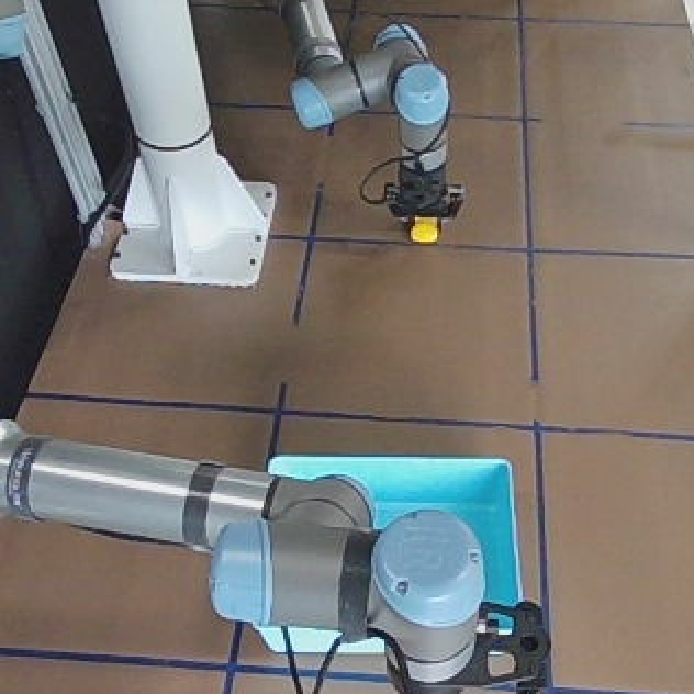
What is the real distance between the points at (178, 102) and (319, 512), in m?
0.854
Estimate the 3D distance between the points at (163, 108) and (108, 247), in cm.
32.4
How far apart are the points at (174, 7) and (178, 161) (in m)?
0.241
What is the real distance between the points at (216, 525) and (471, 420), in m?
0.623
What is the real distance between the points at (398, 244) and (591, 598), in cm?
73.2
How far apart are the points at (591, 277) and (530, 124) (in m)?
0.459
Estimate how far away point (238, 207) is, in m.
1.434
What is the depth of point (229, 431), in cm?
123.2
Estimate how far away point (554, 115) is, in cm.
170.4
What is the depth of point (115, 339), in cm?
134.6
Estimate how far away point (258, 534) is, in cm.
58.0
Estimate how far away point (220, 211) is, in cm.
141.9
